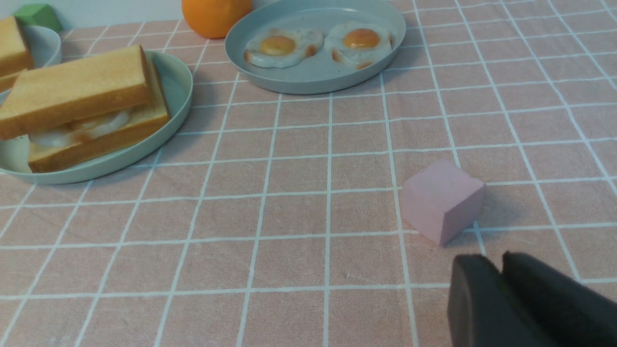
Depth-wise, which is further back, the point at (257, 59) or the point at (400, 201)? Use a full sentence.
Of the point at (257, 59) and the point at (400, 201), the one farther from the camera is the point at (257, 59).
Depth-wise, which is further back, the point at (581, 175) or the point at (387, 115)? Use a full sentence.
Of the point at (581, 175) and the point at (387, 115), the one farther from the camera is the point at (387, 115).
Depth-wise, which is further back, the point at (68, 19) or the point at (275, 34)? Use a full sentence.
Of the point at (68, 19) and the point at (275, 34), the one farther from the camera is the point at (68, 19).
Does the point at (141, 236) fall at a range of less than 40 cm from the camera? Yes or no?
yes
Find the distance between the point at (387, 115) and the point at (68, 19). Use a full sentence.
The vector from the point at (387, 115) to the point at (68, 19) has a length of 45.7 cm.
Compute the norm of the vector from the point at (581, 175) to the point at (400, 201). Use a full sentence.
The estimated distance from the point at (400, 201) to the point at (581, 175) is 12.8 cm.
